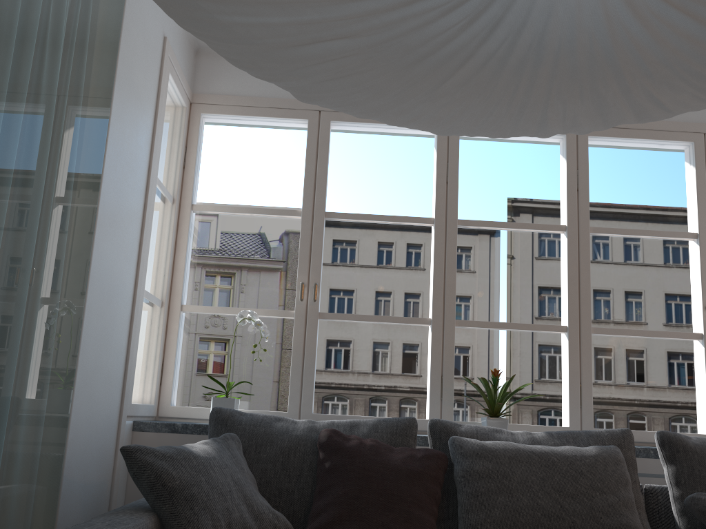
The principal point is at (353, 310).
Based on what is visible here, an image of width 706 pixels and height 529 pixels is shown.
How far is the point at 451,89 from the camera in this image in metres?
1.08

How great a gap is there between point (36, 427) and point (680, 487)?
225 cm

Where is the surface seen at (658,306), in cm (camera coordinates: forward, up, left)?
(4802, 33, -2408)

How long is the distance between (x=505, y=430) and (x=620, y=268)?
51957mm

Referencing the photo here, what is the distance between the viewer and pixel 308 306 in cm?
306

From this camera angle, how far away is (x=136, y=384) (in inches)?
1226

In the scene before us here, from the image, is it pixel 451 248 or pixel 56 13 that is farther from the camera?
pixel 451 248

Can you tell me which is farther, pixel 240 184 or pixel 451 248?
pixel 240 184

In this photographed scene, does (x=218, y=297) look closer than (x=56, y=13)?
No

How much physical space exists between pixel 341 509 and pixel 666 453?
1315 millimetres

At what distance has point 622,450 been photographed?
7.79 ft

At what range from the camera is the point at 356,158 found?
29.3 m

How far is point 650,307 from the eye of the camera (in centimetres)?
4828

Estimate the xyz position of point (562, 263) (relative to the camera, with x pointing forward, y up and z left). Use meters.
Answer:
(33.83, 2.60, -11.65)

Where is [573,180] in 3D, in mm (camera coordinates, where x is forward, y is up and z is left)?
(3207, 682, -1162)

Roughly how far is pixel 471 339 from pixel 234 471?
5542 centimetres

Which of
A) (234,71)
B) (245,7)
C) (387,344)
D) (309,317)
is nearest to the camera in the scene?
(245,7)

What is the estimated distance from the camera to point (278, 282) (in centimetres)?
6061

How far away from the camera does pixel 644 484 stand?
2634 mm

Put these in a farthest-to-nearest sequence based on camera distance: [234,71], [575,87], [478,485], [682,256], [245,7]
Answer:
1. [682,256]
2. [234,71]
3. [478,485]
4. [575,87]
5. [245,7]

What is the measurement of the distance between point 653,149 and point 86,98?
3413 cm

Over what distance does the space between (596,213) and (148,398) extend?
143ft

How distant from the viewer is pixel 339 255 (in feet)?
200
